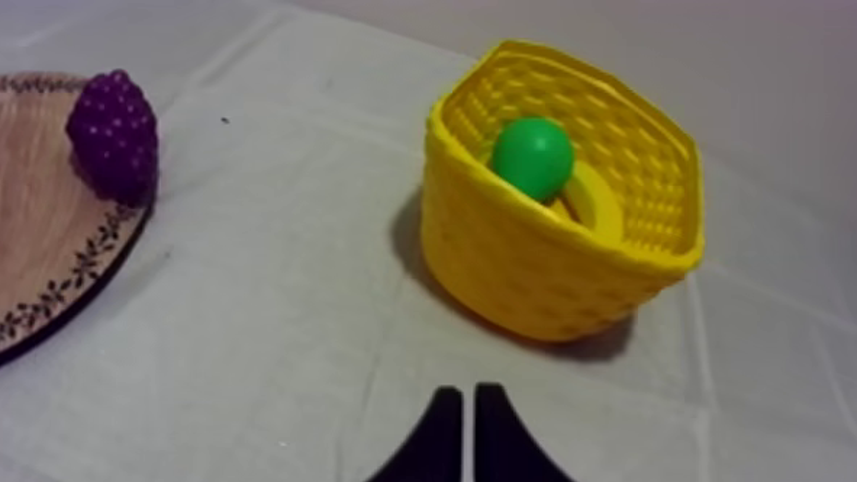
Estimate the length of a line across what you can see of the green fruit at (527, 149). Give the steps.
Real size: about 6.3 cm
Edge pixels: (500, 131), (569, 177)
Size in pixels = sqrt((569 - 500)^2 + (177 - 131)^2) = 83 px
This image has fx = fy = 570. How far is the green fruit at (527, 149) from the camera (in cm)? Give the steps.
Distance from the camera = focal length * real size / size in pixels = 570 * 6.3 / 83 = 43.3 cm
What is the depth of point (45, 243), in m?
0.26
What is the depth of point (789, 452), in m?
0.37
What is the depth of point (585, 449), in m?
0.31
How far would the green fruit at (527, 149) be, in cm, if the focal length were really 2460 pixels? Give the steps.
Distance from the camera = focal length * real size / size in pixels = 2460 * 6.3 / 83 = 186.7 cm
